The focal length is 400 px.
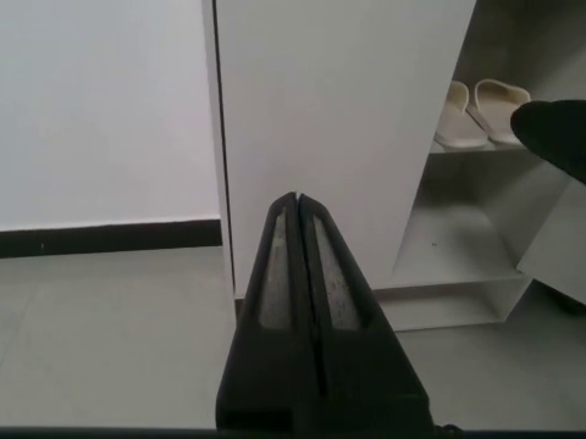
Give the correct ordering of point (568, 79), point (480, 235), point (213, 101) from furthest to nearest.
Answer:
1. point (480, 235)
2. point (568, 79)
3. point (213, 101)

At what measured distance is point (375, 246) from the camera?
0.593 metres

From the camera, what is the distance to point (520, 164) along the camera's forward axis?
2.285ft

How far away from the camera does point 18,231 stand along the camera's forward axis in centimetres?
79.2

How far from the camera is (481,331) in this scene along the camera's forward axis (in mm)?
784

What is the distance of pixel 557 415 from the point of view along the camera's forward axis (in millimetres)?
678

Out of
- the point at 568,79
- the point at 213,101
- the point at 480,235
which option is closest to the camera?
the point at 213,101

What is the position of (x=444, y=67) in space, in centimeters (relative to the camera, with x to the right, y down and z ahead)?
(15.6, -15.7, 42.8)

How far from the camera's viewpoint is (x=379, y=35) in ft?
1.287

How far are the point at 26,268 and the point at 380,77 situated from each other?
80.3 cm

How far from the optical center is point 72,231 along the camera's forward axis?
809 mm

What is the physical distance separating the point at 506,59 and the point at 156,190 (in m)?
0.679

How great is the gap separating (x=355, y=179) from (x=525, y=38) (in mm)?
417

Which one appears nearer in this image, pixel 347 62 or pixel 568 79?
pixel 347 62

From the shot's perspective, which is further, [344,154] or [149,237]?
[149,237]

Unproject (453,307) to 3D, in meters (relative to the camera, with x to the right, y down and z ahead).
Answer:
(0.305, 0.169, 0.786)

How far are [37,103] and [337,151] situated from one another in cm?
52.5

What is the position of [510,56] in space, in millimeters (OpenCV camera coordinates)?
(366, -275, 705)

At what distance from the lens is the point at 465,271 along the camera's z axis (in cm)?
70.2

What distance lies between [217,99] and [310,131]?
109mm

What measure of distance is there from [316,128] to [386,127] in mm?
81

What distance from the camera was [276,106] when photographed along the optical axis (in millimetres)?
417
